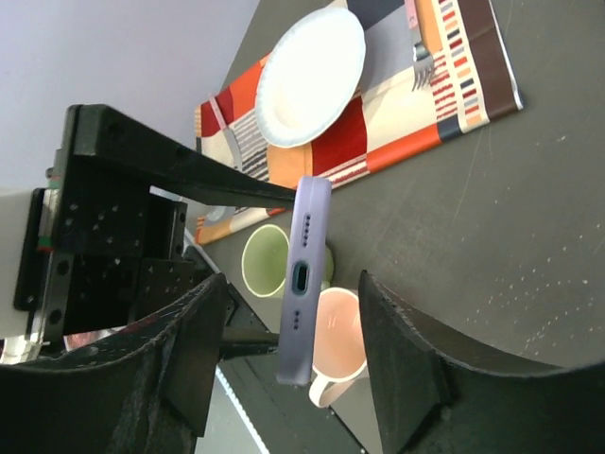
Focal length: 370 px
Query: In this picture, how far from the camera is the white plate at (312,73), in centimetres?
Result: 55.5 centimetres from the camera.
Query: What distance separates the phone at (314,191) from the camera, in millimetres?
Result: It's roughly 127 millimetres from the lens.
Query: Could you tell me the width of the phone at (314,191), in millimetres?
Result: I'd say 12 millimetres.
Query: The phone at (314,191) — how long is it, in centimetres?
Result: close to 7.0 centimetres
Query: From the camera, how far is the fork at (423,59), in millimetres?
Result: Maybe 444 millimetres.
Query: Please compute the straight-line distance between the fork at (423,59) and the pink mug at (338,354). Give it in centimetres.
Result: My estimate is 35.9 centimetres.
